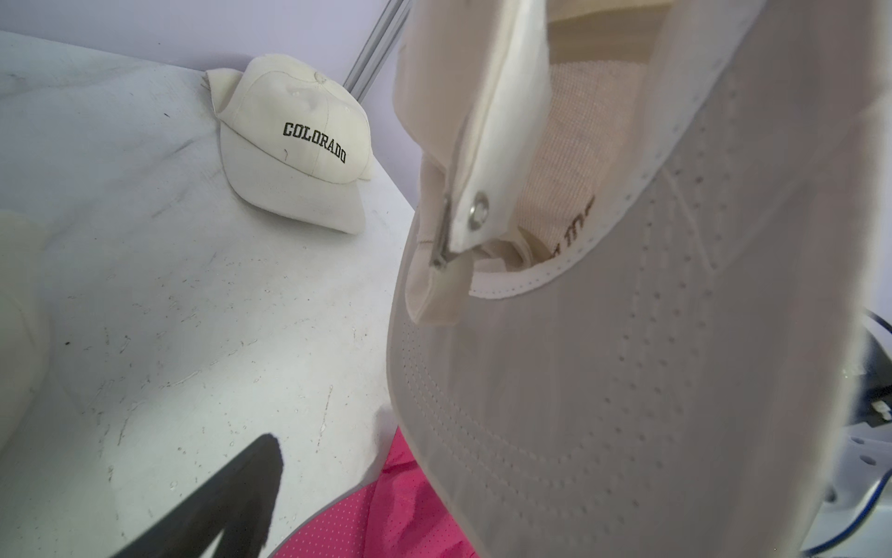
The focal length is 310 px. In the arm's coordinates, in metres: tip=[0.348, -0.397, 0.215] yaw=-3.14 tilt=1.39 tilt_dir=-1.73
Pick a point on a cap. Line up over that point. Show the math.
Cap: pixel (295, 138)
Where the gripper would land: (230, 557)
Gap right in the picture: about -0.109 m, after correcting for the viewing angle (in raw pixels, the point is right of the landing spot)
Gap up in the picture: about 0.343 m
Picture right, in the arm's axes = (cos(yaw), sin(yaw)) = (cos(-3.14), sin(-3.14)) = (-1.000, -0.002)
Picture up, in the arm's axes = (-sin(yaw), cos(yaw)) = (0.002, -1.000)
Move = gap right * picture right + gap up * picture up = -0.109 * (-1.000, -0.002) + 0.343 * (0.002, -1.000) = (0.110, -0.343) m
New position = tip + move = (0.348, -0.397) + (0.110, -0.343) = (0.458, -0.740) m
Length of the move = sqrt(0.110^2 + (-0.343)^2) = 0.360 m
Lined up before the move (within 0.02 m)? 0.360 >= 0.02, so no
